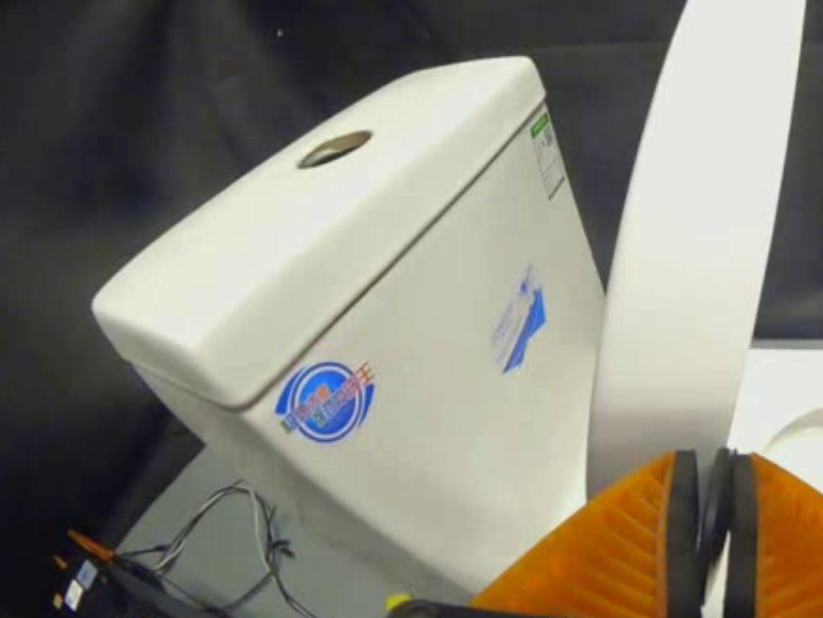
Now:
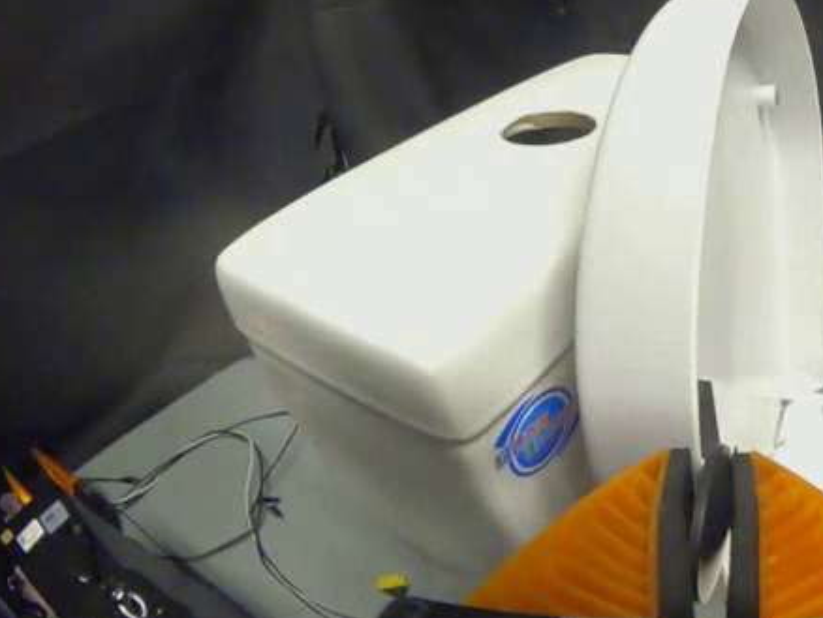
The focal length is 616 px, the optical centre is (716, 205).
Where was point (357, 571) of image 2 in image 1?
[369, 595]
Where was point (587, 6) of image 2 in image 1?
[447, 27]
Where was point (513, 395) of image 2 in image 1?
[289, 364]
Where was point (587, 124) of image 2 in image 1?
[365, 139]
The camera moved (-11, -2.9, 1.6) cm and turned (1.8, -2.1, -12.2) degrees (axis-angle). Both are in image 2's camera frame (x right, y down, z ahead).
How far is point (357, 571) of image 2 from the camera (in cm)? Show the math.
Same point in image 1: (369, 595)
Lens distortion: too large to triangulate
Estimated depth ≈ 61.8 cm
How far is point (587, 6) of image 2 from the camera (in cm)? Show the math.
Same point in image 1: (447, 27)
Lens distortion: too large to triangulate
Estimated depth ≈ 78.5 cm
